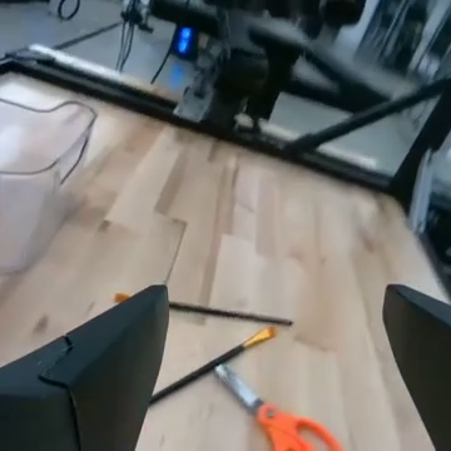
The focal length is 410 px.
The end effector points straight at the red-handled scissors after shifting 2cm to the right and 19cm down.
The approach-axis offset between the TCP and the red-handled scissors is 14cm.
